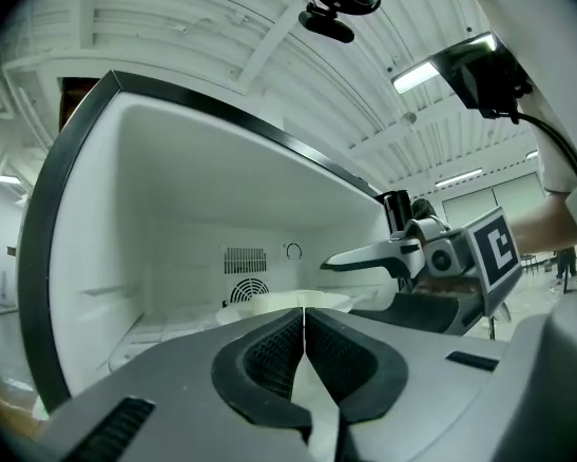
Q1. Depth order question: does the spot at 421,143 come after the spot at 308,248 going away from the camera? Yes or no?
A1. yes

Q2. Is the spot at 408,162 further back in the scene than the spot at 292,132? Yes or no?
A2. yes

Q3. Nearer to camera: the spot at 383,211, or the spot at 411,100?
A3. the spot at 383,211

Q4. What's the straight distance from the spot at 383,211 over to the spot at 308,248 in centimeters?
A4. approx. 26cm

Q5. How far off is the spot at 334,103 from whoever took this picture in centimeters?
A5. approx. 220cm

